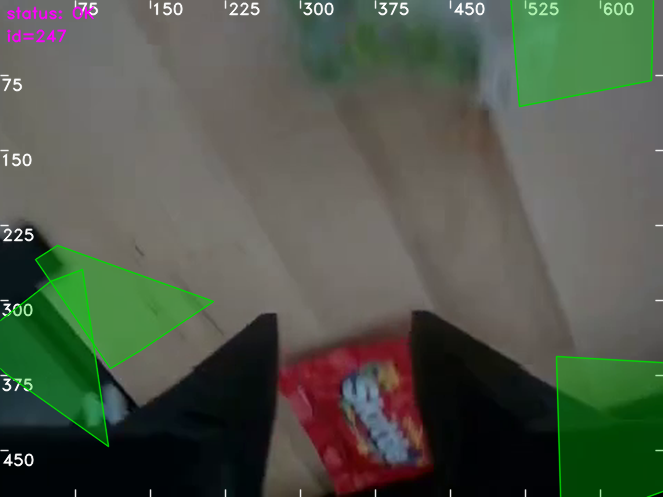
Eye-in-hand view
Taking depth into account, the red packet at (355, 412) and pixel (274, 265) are 7.5 centimetres apart.
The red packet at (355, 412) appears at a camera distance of 19.8 centimetres.
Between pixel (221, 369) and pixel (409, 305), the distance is 12.3 centimetres.
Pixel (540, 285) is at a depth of 18.0 centimetres.
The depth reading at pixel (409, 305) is 18.6 centimetres.
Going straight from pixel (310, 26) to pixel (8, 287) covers 16.2 centimetres.
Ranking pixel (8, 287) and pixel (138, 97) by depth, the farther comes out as pixel (8, 287).
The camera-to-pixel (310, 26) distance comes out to 13.7 centimetres.
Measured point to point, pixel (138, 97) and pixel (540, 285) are 16.6 centimetres apart.
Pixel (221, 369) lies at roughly 7.3 centimetres from the camera.
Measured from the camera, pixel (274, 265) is 18.0 centimetres away.
